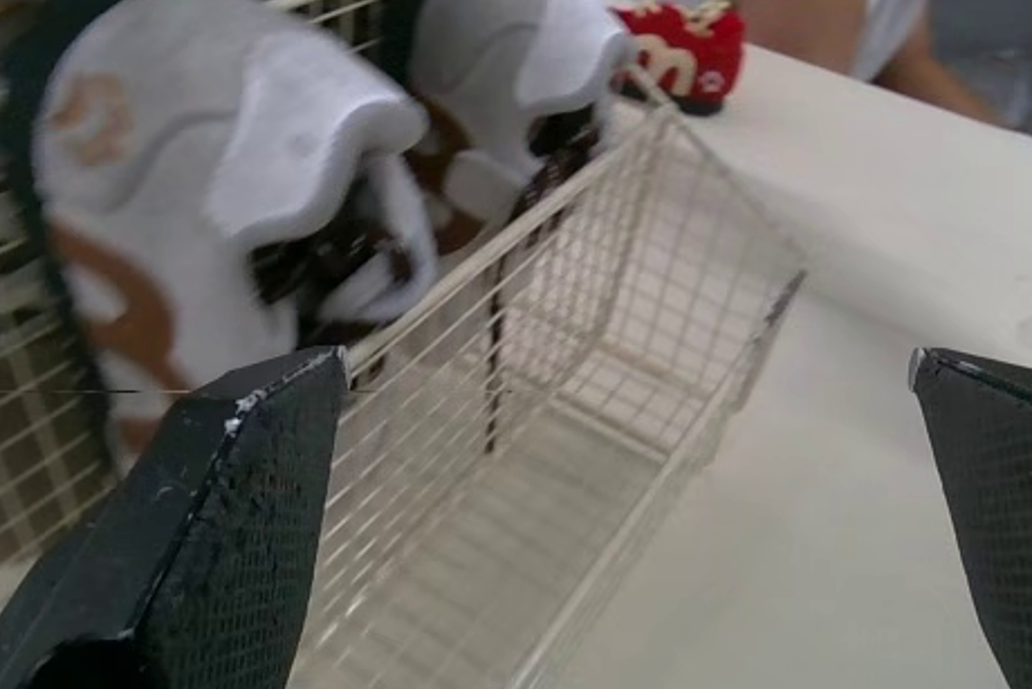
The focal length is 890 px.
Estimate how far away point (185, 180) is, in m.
0.156
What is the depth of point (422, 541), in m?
0.325
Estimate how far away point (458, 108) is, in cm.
25.1
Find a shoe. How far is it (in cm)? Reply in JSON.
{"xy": [212, 180], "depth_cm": 15.6}
